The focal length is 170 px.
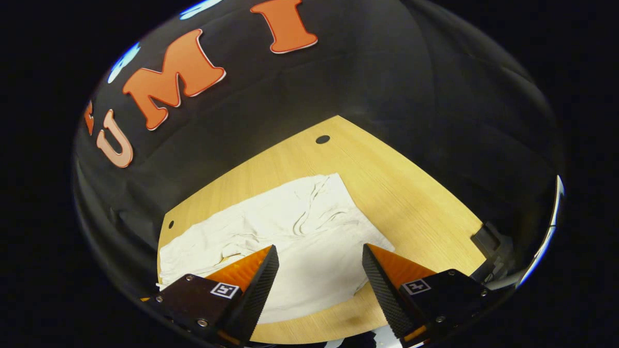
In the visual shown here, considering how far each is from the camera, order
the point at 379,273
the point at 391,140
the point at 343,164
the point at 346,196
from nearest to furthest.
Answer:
the point at 379,273 → the point at 346,196 → the point at 343,164 → the point at 391,140

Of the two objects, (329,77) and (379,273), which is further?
(329,77)

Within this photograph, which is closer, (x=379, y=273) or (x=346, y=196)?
(x=379, y=273)

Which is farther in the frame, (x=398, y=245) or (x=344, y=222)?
(x=344, y=222)

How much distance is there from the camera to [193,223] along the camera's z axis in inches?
20.55

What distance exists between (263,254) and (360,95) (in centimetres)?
67.6

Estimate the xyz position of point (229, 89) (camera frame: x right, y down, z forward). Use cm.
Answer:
(-25.7, -30.5, 41.8)

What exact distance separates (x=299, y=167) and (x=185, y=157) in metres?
0.458

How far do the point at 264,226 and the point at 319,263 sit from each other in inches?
7.32

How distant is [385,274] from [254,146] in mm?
648

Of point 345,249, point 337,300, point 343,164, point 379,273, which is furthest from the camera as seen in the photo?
point 343,164

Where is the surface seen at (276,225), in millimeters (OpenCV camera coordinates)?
(-81, 142, 386)

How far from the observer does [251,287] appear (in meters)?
0.073

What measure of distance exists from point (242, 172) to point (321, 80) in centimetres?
51.5

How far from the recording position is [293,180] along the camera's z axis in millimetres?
499

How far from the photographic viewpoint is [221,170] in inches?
25.30

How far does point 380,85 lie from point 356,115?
0.194m

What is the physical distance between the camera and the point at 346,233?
0.993 feet

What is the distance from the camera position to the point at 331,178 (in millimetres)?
425

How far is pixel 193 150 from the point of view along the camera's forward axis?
0.512m

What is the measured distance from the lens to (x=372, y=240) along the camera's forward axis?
0.274m

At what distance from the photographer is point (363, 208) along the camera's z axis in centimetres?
34.6

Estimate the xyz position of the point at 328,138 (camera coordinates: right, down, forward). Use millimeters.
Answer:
(70, -155, 611)
